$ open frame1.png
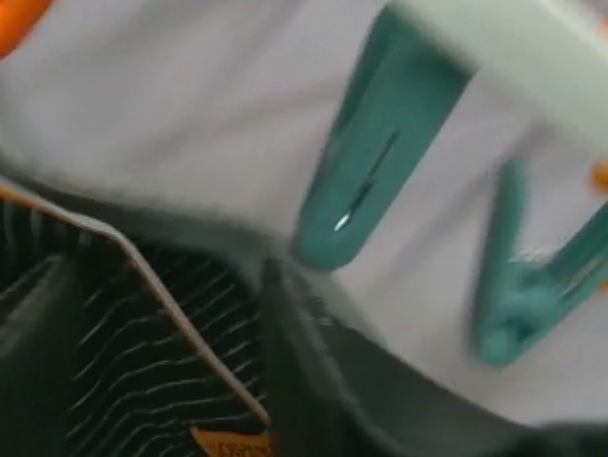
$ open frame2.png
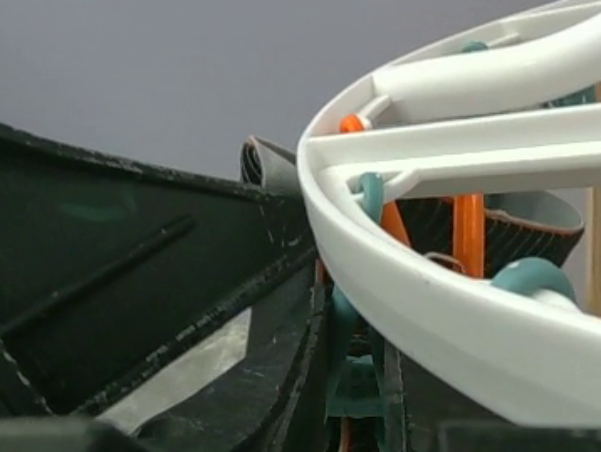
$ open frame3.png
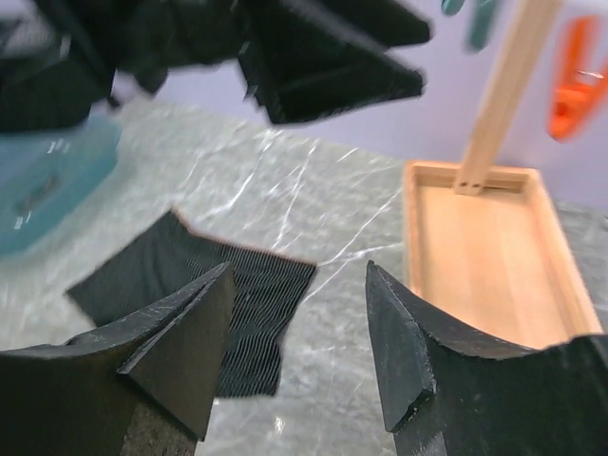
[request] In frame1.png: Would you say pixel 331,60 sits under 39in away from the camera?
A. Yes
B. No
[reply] A
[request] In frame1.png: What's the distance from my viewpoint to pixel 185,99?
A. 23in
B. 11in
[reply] A
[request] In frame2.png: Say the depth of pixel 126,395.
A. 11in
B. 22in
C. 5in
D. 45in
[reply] C
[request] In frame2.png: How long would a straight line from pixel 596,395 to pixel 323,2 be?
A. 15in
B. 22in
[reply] B
